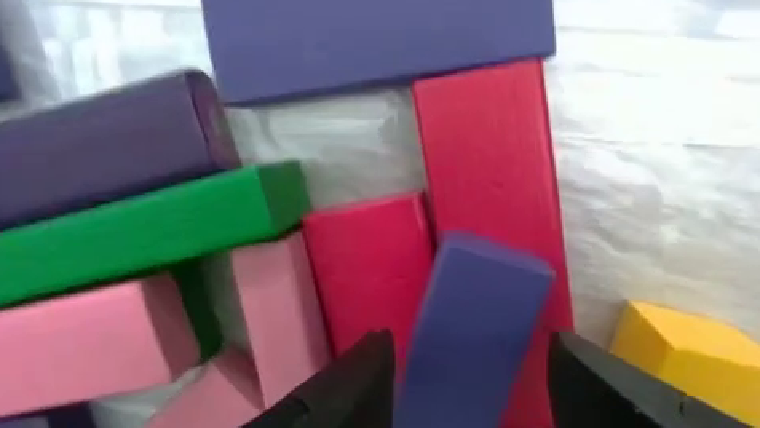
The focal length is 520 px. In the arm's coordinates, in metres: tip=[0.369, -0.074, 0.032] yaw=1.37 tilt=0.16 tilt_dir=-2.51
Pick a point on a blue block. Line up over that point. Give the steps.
Blue block: at (460, 380)
Where the gripper would land: (481, 333)
Gap right in the picture ≈ -0.004 m
Gap up in the picture ≈ -0.012 m
Picture right, in the arm's axes = (cos(yaw), sin(yaw)) = (cos(1.37), sin(1.37)) = (0.199, 0.980)
Picture up, in the arm's axes = (-sin(yaw), cos(yaw)) = (-0.980, 0.199)
Move = gap right · picture right + gap up · picture up = -0.004 · (0.199, 0.980) + (-0.012) · (-0.980, 0.199) = (0.011, -0.006) m
Goal = tip + move = (0.369, -0.074) + (0.011, -0.006) = (0.380, -0.080) m
Length of the move = √(0.011² + (-0.006)²) = 0.013 m
Lined up before moving (within 0.02 m)? 0.013 < 0.02, so yes
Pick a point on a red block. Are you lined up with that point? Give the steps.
Red block: at (489, 182)
Where the gripper would land: (481, 333)
Gap right in the picture ≈ 0.001 m
Gap up in the picture ≈ 0.033 m
Picture right, in the arm's axes = (cos(yaw), sin(yaw)) = (cos(1.37), sin(1.37)) = (0.199, 0.980)
Picture up, in the arm's axes = (-sin(yaw), cos(yaw)) = (-0.980, 0.199)
Move = gap right · picture right + gap up · picture up = 0.001 · (0.199, 0.980) + 0.033 · (-0.980, 0.199) = (-0.032, 0.008) m
Goal = tip + move = (0.369, -0.074) + (-0.032, 0.008) = (0.337, -0.066) m
Length of the move = √((-0.032)² + 0.008²) = 0.033 m
Lined up (within 0.02 m)? 0.033 ≥ 0.02, so no
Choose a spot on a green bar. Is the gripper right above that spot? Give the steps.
Green bar: at (102, 248)
Where the gripper would land: (481, 333)
Gap right in the picture ≈ -0.084 m
Gap up in the picture ≈ 0.020 m
Picture right, in the arm's axes = (cos(yaw), sin(yaw)) = (cos(1.37), sin(1.37)) = (0.199, 0.980)
Picture up, in the arm's axes = (-sin(yaw), cos(yaw)) = (-0.980, 0.199)
Move = gap right · picture right + gap up · picture up = -0.084 · (0.199, 0.980) + 0.020 · (-0.980, 0.199) = (-0.036, -0.078) m
Goal = tip + move = (0.369, -0.074) + (-0.036, -0.078) = (0.333, -0.152) m
Length of the move = √((-0.036)² + (-0.078)²) = 0.086 m
Lined up (within 0.02 m)? 0.086 ≥ 0.02, so no
